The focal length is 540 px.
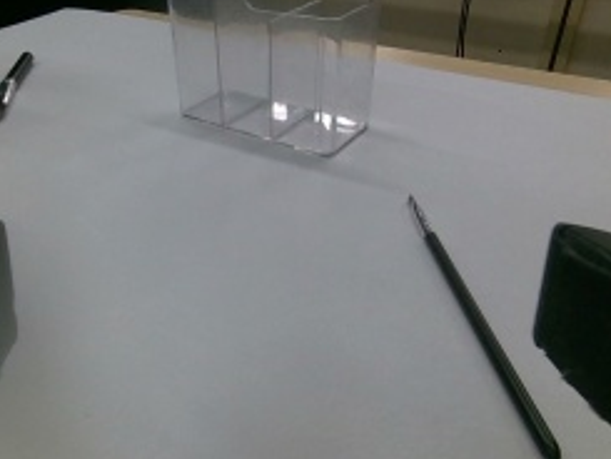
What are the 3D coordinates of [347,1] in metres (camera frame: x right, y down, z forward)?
(0.026, -0.142, 0.337)

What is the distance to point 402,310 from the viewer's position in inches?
9.27

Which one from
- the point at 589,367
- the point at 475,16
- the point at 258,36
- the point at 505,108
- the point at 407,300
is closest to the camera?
the point at 589,367

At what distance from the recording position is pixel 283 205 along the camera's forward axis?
0.973 feet

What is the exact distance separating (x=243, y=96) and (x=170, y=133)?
60mm

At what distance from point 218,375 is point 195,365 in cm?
1.0

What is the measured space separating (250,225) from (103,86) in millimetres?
244

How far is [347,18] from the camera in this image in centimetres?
29.6

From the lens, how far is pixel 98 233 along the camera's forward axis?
0.274m

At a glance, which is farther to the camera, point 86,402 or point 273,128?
point 273,128

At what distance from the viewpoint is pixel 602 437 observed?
0.630 feet

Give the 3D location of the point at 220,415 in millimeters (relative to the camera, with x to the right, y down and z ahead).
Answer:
(-30, 65, 190)

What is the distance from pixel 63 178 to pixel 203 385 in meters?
0.185

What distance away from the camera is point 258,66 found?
0.327 m

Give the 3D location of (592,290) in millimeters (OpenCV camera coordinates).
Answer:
(39, 8, 81)

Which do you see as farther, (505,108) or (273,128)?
(505,108)

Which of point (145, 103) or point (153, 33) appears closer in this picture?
point (145, 103)

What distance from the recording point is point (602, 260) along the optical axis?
0.264 feet

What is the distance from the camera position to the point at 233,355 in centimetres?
21.2

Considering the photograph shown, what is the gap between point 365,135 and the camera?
14.41 inches

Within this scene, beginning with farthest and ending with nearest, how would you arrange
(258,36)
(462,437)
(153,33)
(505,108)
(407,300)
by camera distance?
1. (153,33)
2. (505,108)
3. (258,36)
4. (407,300)
5. (462,437)

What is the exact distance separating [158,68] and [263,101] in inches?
7.03
